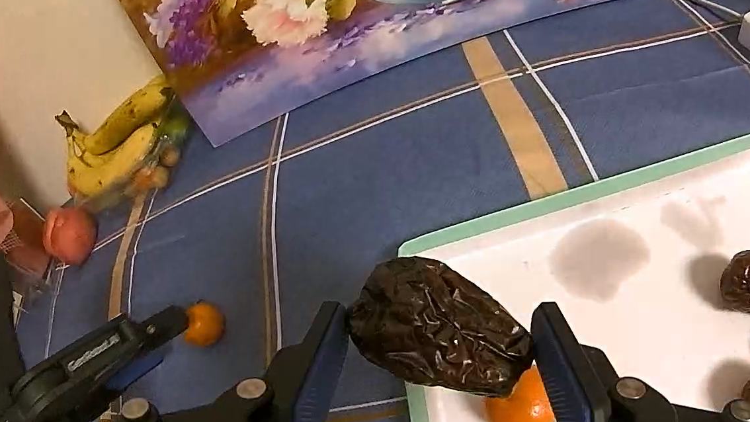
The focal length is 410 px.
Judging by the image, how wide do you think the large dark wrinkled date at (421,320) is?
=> 0.033 metres
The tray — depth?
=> 0.219 metres
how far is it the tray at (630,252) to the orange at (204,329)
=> 0.293 metres
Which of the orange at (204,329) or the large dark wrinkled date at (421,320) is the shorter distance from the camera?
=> the large dark wrinkled date
